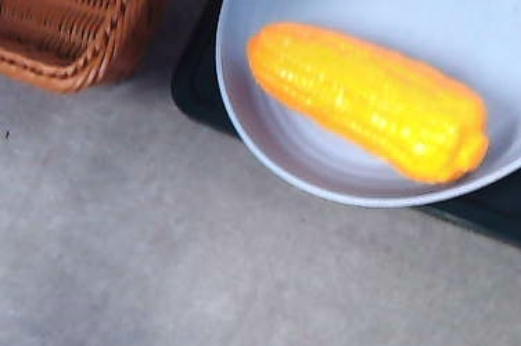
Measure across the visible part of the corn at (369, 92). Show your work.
Actual size ≈ 4.5 cm
Endpoints: (345, 137), (393, 51)
Size in the image = √((393 - 345)² + (137 - 51)²) = 98 px
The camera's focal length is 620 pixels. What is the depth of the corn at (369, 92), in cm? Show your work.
Depth = focal length × actual size / size in the image = 620 × 4.5 / 98 = 28.5 cm
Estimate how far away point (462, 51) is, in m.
0.317
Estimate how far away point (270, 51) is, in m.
0.326
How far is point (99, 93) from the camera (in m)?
0.416
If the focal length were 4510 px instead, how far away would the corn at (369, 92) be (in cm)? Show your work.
Depth = focal length × actual size / size in the image = 4510 × 4.5 / 98 = 207.1 cm
